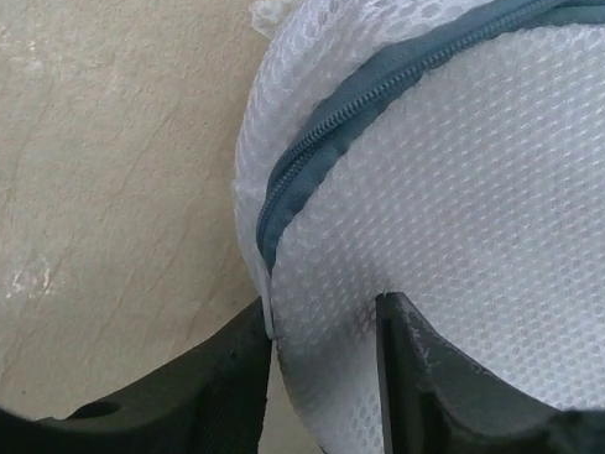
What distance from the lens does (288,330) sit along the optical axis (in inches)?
5.27

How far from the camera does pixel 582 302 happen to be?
15.2 cm

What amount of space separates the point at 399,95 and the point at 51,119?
0.102 metres

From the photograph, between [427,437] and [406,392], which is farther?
[406,392]

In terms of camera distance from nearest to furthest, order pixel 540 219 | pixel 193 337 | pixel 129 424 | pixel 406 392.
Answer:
pixel 129 424, pixel 406 392, pixel 540 219, pixel 193 337

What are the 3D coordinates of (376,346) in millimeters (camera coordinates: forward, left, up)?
(140, -20, -32)

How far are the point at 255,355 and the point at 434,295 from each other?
53 millimetres

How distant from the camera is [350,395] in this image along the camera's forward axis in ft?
0.486

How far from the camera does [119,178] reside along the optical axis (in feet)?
0.536

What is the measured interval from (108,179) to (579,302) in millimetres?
145

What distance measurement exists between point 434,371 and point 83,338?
0.122m

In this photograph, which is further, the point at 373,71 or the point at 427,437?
the point at 373,71

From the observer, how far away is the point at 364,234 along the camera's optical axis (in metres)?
0.127

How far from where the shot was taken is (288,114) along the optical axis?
0.118m

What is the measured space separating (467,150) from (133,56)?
0.099m

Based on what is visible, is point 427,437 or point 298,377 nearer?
point 427,437

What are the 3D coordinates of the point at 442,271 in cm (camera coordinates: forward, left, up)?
(14.0, -3.8, -1.2)

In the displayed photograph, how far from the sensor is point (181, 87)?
16.0 cm

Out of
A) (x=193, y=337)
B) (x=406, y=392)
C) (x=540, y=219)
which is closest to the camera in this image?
(x=406, y=392)

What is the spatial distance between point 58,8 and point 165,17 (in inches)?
1.09

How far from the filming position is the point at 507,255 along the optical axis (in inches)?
5.58

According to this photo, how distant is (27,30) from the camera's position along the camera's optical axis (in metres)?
0.151

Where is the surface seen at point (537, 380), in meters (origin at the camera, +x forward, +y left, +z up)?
(0.161, -0.074, -0.048)
